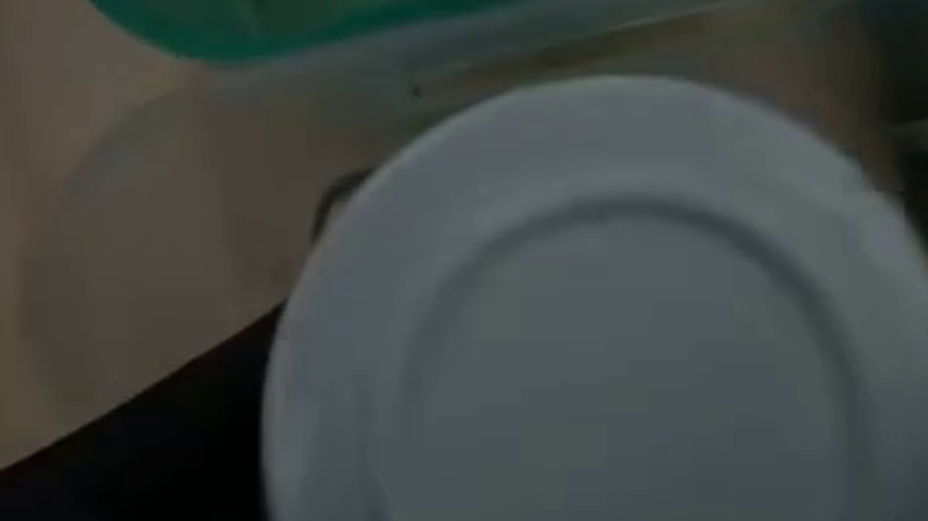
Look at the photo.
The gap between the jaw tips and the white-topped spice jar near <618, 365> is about 1.9 in.
